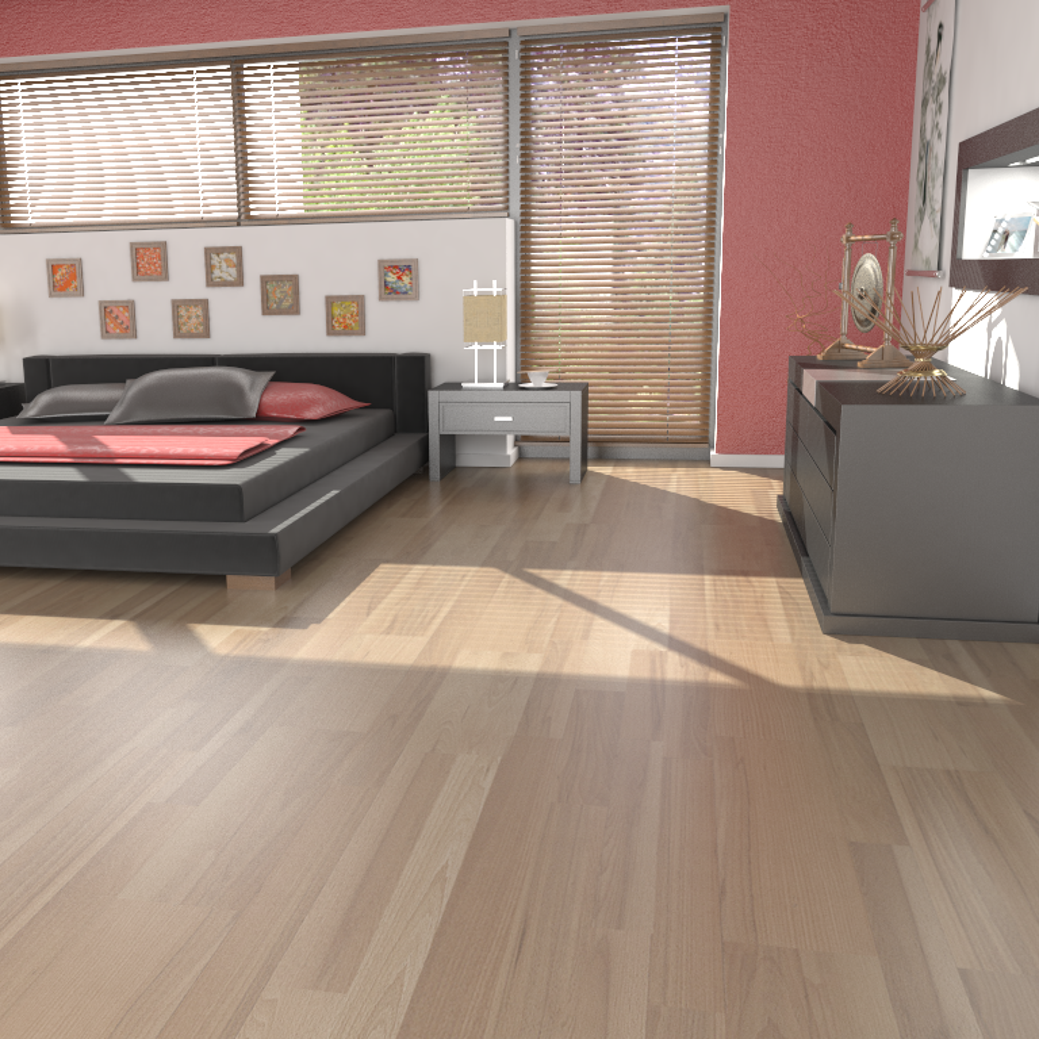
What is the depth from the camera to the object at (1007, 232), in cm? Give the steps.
Edges: (982, 255), (1031, 215)
Real size across the view ≈ 21.5 cm
Apparent size = sqrt((1031 - 982)^2 + (255 - 215)^2) = 63 px
Focal length ≈ 1200 px
Distance from the camera = focal length * real size / apparent size = 1200 * 21.5 / 63 = 409.5 cm
